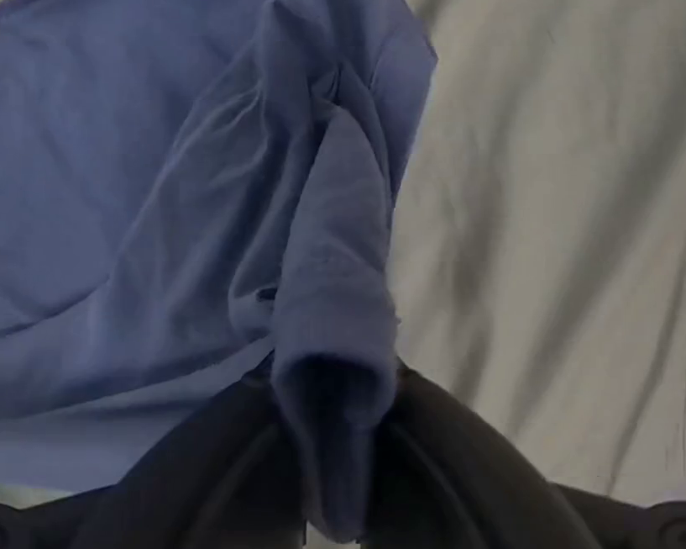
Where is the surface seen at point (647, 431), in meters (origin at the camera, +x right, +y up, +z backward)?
(0.125, -0.073, -0.171)

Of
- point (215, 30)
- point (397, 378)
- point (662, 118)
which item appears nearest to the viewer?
point (397, 378)

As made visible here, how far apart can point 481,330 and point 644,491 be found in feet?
0.352

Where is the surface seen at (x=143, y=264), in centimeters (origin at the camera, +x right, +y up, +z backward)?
(-9.8, 0.2, -22.3)

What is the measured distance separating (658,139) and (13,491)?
41.1 centimetres

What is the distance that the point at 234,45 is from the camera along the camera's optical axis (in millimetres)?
216

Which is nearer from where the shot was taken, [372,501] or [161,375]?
[372,501]

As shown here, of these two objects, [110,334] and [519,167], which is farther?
[110,334]

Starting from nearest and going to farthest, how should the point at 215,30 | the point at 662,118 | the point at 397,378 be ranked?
the point at 397,378 < the point at 662,118 < the point at 215,30

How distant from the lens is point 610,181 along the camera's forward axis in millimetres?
176

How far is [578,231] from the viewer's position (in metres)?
0.180

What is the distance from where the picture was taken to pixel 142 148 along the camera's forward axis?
9.12 inches

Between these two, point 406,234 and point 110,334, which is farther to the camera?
point 110,334

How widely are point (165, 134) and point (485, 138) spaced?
0.158 metres

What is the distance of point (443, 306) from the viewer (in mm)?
193

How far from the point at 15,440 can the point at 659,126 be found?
15.11 inches

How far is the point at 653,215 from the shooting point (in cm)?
17.0

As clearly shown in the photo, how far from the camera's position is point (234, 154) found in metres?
0.211

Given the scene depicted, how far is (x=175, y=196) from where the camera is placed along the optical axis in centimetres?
21.9

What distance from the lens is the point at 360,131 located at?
0.636 ft

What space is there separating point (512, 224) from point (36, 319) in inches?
10.27

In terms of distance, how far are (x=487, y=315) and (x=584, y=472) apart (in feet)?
0.268

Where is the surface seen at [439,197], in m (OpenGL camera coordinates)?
(0.040, 0.031, -0.195)
